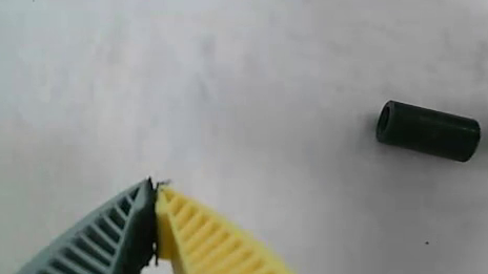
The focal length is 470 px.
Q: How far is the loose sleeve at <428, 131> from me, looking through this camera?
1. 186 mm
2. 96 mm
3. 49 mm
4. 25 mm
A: 1.
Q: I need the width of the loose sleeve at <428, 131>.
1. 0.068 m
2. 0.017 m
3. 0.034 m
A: 2.
